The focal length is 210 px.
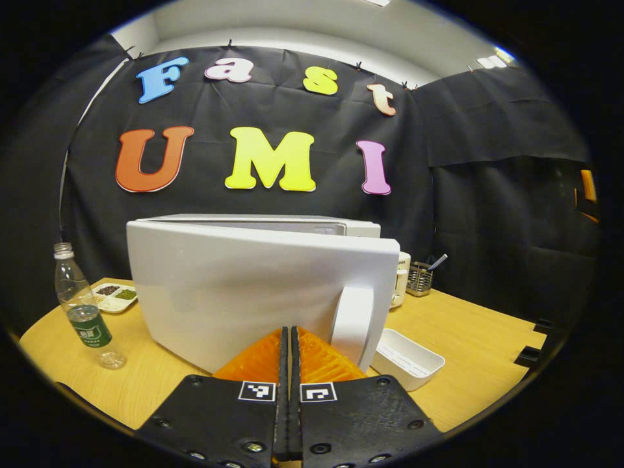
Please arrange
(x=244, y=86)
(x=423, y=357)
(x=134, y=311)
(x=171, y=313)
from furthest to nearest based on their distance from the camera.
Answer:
(x=244, y=86) → (x=134, y=311) → (x=423, y=357) → (x=171, y=313)

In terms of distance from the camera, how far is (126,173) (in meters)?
0.50

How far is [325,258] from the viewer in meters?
0.14

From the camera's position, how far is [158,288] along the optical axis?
0.586 feet

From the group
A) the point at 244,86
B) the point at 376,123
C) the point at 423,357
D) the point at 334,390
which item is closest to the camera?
the point at 334,390

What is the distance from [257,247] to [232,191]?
0.63 meters

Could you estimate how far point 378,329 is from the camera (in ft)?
0.44

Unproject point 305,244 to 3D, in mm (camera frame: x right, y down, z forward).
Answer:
(-4, 8, 137)

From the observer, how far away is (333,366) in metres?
0.09

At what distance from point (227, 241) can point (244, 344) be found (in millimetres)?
110

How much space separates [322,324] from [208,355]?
0.506ft

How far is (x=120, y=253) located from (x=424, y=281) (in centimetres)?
104.7

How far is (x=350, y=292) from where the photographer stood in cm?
13.1

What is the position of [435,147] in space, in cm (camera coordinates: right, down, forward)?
(73.5, -57.1, 96.3)

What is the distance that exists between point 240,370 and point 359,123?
3.570 feet

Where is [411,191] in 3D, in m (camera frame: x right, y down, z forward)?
(0.522, -0.253, 0.982)

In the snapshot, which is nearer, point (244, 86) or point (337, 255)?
point (337, 255)

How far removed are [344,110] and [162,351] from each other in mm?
1172

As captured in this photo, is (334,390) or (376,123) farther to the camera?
(376,123)

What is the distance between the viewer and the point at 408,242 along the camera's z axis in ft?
3.24

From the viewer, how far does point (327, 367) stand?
0.08m

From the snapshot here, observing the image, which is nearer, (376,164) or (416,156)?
(376,164)

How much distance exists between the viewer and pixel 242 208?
70.6 centimetres
